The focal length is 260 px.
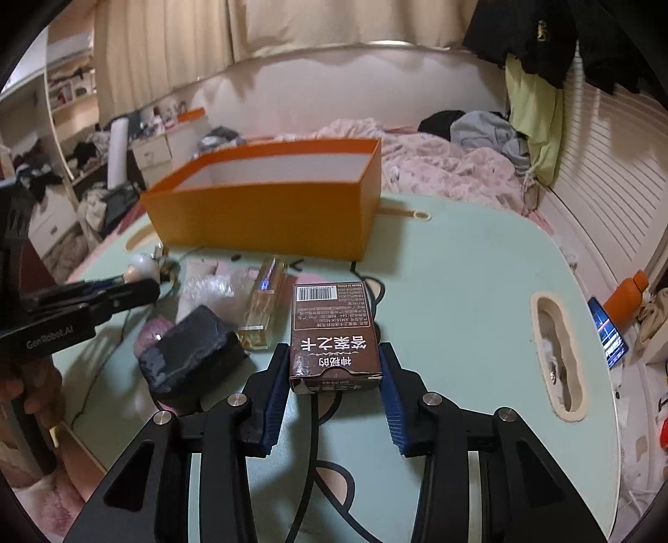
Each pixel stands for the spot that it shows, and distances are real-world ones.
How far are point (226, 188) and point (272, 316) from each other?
0.341ft

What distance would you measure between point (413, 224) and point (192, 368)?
0.711 feet

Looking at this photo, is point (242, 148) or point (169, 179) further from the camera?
point (242, 148)

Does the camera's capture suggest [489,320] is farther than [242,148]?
No

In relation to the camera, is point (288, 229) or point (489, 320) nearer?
point (489, 320)

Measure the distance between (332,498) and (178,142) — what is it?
174.9 centimetres

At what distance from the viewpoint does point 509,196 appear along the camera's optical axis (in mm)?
675

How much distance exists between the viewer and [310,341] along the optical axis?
111mm

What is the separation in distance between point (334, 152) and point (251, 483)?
28.5cm

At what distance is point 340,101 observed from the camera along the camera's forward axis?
1.19m

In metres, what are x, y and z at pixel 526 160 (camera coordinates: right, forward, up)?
(0.771, 0.725, 0.495)

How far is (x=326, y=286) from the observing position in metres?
0.13

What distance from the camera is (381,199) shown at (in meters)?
0.27

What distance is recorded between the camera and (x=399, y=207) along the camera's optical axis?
259mm

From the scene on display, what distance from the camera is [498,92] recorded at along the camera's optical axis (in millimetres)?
871

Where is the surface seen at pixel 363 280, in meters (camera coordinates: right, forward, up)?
(0.022, 0.185, 0.002)

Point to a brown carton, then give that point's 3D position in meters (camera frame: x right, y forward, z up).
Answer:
(334, 330), at (0.000, 0.114, -0.021)

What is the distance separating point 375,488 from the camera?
3.46 inches

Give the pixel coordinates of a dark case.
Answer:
(192, 351)
